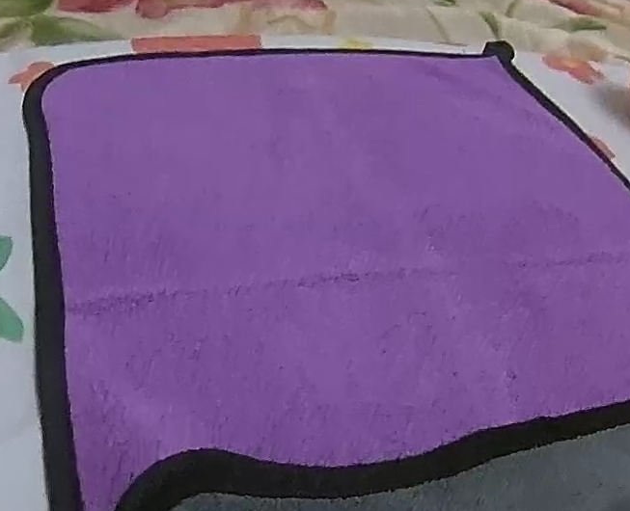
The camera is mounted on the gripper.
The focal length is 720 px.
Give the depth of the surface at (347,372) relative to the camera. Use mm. 228
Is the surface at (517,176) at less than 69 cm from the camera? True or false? True.
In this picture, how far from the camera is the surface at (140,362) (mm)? 217
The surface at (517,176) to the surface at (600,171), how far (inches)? 2.5
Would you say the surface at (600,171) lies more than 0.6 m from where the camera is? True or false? False.
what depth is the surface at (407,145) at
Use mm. 351
